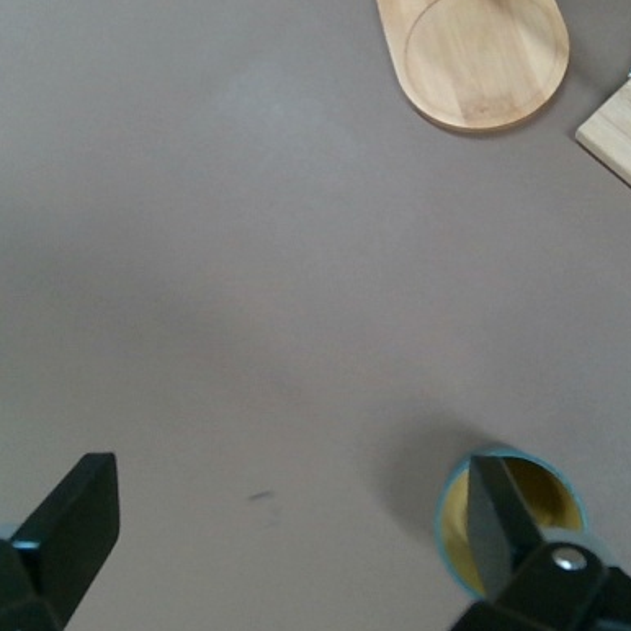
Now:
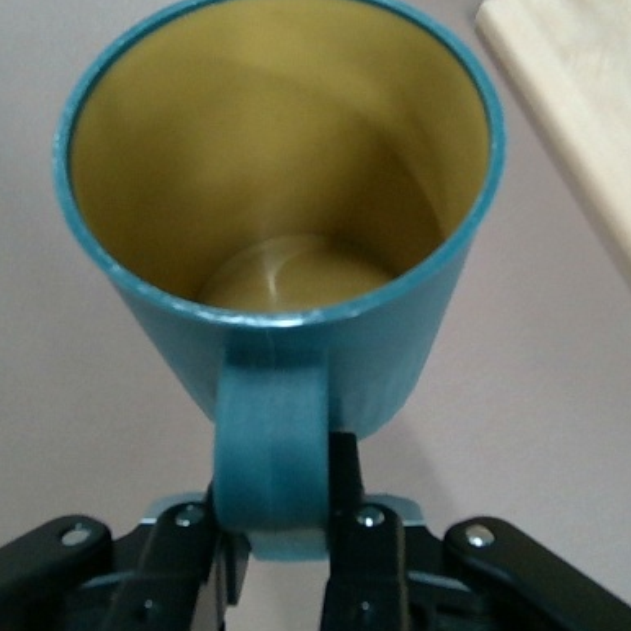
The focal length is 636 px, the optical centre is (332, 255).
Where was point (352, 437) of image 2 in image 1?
on the gripper
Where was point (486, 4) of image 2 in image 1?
[580, 128]
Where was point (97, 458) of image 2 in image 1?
[449, 487]
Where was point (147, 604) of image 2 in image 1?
on the gripper
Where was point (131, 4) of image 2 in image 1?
[352, 202]
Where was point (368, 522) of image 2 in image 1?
on the gripper
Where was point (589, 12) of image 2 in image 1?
out of view
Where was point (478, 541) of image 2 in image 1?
on the gripper
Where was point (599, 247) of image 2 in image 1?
out of view
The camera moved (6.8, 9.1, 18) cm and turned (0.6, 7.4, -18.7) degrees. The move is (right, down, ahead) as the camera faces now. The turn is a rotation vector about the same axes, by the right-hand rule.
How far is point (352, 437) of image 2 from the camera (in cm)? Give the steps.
In image 1: it moves with the camera, so can't triangulate
Depth ≈ 15.4 cm
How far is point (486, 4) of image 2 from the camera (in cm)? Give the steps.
In image 1: (580, 128)
Lens distortion: small
With the camera's turn undone = (580, 128) rotated by (-0.6, -7.4, 18.7) degrees = (515, 210)
Shift in y = 210 - 4 = 206 px
Pixels from centre = 210 - 255 = -45 px
Depth = (focal length * move down - pixels from centre * move ahead) / shift = (636 * 9.1 - (-45) * 18) / 206 = (5787.6 - (-810)) / 206 = 6597.6 / 206 = 32.0 cm
